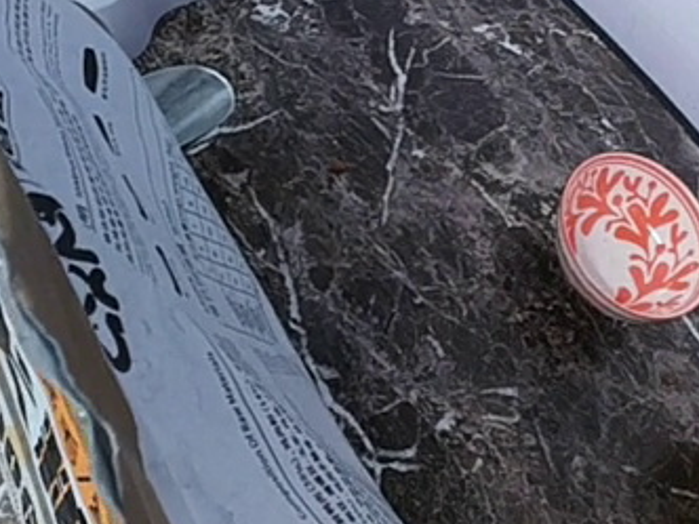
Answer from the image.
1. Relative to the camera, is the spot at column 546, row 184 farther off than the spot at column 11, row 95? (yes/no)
Yes
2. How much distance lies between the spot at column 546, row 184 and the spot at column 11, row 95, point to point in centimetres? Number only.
40.7
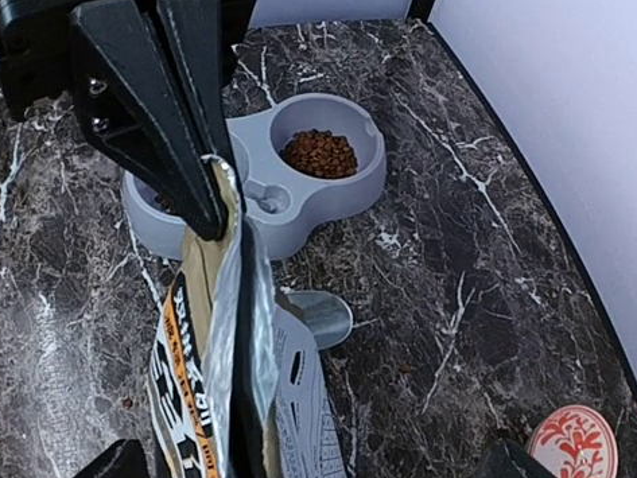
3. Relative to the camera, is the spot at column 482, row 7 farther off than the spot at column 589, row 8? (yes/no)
Yes
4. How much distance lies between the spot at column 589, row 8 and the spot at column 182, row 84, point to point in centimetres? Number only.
54.7
